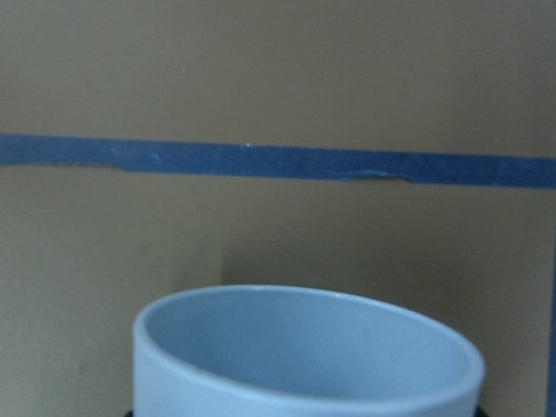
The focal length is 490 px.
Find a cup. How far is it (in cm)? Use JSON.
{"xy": [264, 414], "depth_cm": 9.2}
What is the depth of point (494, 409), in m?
0.162
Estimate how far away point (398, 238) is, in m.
0.158
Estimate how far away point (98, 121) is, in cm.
15.3
